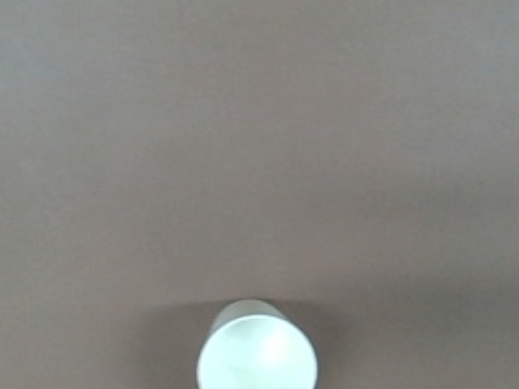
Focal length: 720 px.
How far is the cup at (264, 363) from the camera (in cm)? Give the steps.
Real span ≈ 8.0 cm
Opposite edges: (197, 363), (317, 363)
Span in the image = 317 - 197 = 120 px
Distance = focal length × real span / span in the image = 720 × 8.0 / 120 = 48.0 cm
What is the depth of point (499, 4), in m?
0.53
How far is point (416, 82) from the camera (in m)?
0.54
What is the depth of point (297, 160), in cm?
54.0
